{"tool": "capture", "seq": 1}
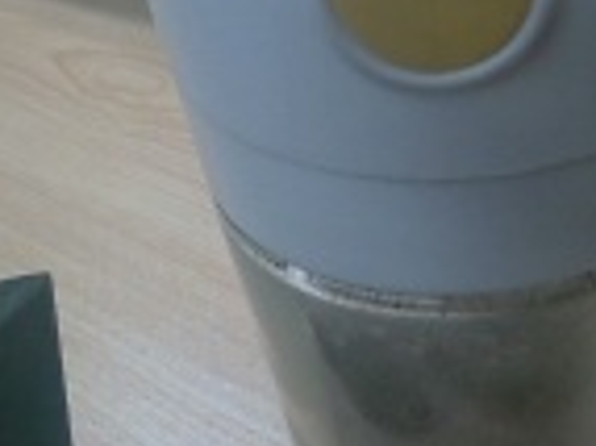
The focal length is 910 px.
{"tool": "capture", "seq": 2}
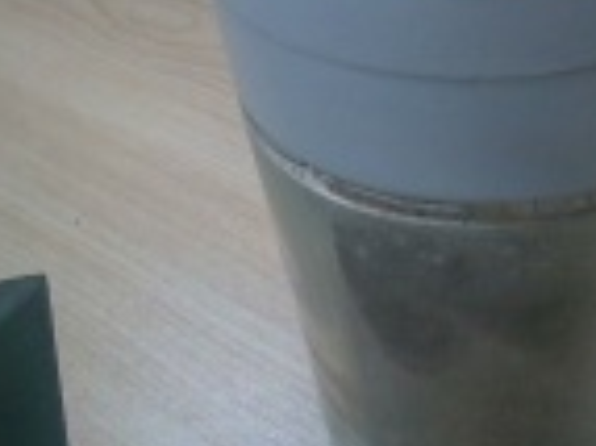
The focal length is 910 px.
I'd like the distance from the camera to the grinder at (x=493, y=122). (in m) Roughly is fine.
Its depth is about 0.08 m.
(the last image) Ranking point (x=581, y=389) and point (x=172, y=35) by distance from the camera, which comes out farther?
Probably point (x=172, y=35).
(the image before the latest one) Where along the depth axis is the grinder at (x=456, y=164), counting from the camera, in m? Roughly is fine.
Close to 0.07 m.
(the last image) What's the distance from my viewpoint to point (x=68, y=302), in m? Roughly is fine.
Roughly 0.20 m.
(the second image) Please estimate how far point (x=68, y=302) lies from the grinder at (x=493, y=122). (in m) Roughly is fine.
Close to 0.14 m.
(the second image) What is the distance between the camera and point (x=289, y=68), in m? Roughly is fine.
Somewhere near 0.08 m.
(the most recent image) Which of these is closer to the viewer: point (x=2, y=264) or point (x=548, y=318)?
point (x=548, y=318)
